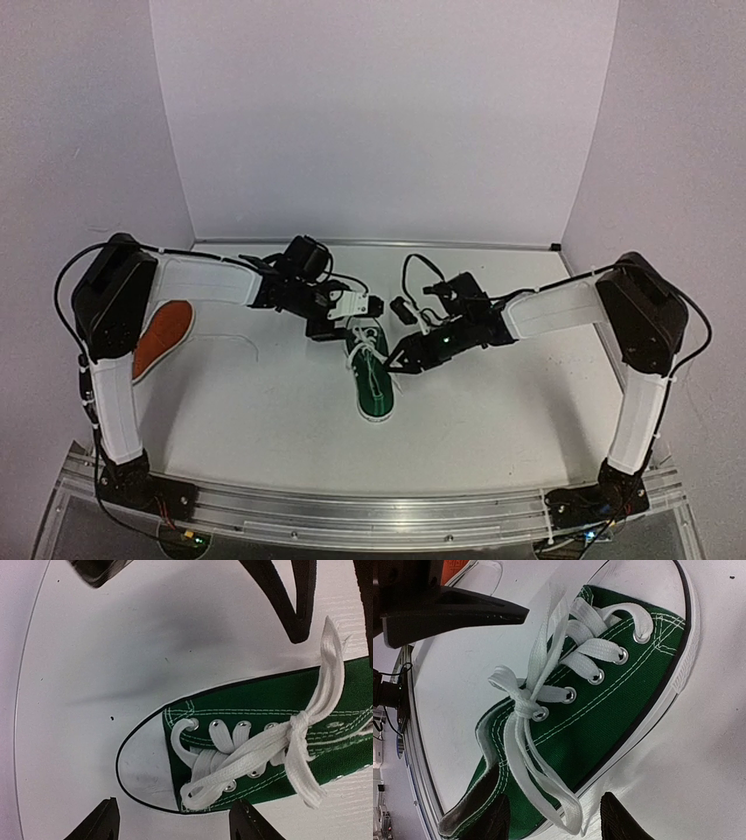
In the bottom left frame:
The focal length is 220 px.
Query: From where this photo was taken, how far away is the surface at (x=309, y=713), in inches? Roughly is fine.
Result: 3 inches.
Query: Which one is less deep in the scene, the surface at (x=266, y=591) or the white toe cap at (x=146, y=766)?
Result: The surface at (x=266, y=591), it seems.
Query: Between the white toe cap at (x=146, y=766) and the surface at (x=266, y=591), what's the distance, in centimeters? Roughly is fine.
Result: That's roughly 13 centimeters.
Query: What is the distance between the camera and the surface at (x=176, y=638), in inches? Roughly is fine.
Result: 8 inches from the camera.
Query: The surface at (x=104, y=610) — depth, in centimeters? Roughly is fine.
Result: Around 25 centimeters.
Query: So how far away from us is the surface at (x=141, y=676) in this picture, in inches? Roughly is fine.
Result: The surface at (x=141, y=676) sits about 8 inches away.
